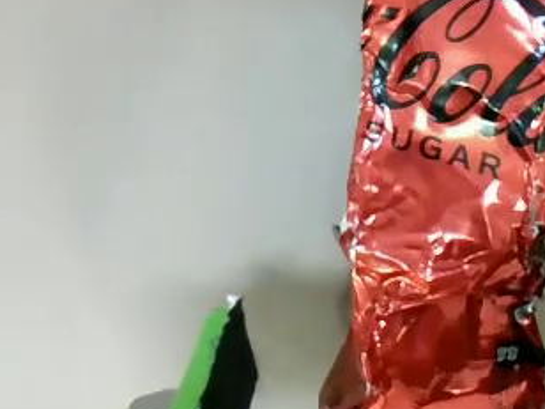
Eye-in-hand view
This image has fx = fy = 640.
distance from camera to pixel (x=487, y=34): 10 cm
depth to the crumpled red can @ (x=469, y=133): 10 cm
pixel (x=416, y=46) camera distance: 10 cm
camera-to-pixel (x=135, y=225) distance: 17 cm
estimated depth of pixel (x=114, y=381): 18 cm
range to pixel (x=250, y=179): 16 cm
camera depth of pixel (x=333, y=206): 15 cm
